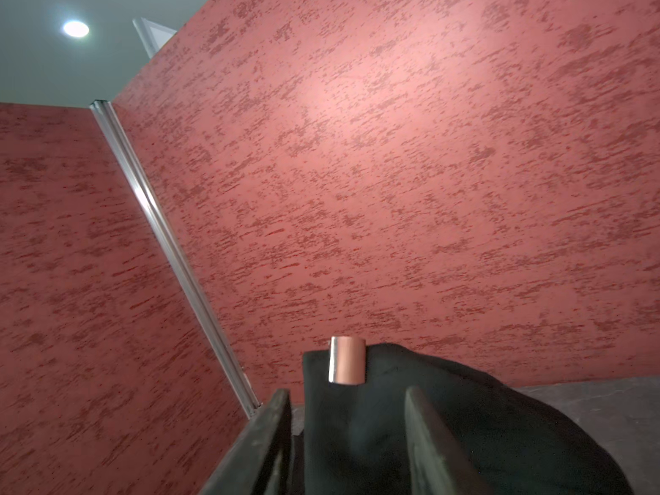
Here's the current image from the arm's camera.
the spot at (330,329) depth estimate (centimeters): 74.5
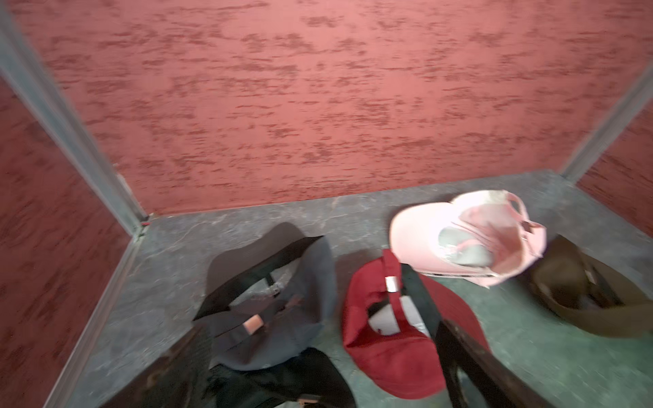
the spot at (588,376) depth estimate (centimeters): 33.3
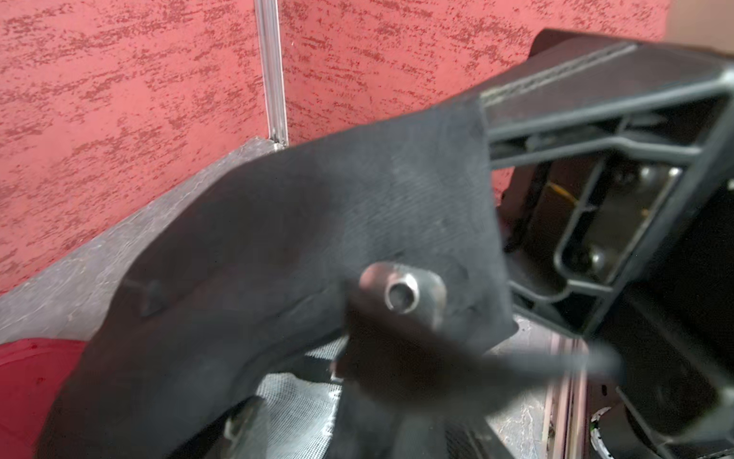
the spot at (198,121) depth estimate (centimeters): 61.5
